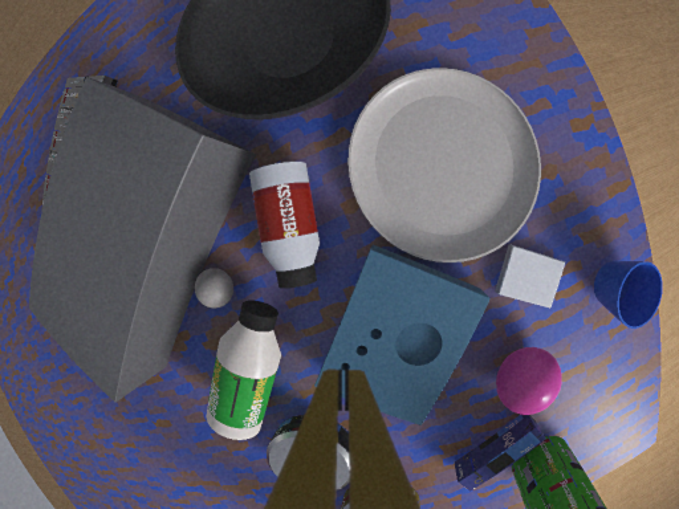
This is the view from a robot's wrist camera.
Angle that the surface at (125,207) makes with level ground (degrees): 0
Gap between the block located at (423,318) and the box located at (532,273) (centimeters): 1.3
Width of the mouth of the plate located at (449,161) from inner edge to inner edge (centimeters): 14.8
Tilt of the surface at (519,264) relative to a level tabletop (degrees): 0
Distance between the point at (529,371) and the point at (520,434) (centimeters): 8.4
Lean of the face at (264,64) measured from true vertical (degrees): 89
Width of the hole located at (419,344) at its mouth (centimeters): 3.5
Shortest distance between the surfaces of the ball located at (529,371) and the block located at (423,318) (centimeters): 4.0
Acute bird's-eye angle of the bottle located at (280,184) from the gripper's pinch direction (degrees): 80
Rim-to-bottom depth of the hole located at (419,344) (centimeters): 0.8
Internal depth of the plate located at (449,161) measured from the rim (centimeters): 1.2
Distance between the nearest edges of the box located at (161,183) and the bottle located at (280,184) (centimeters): 1.4
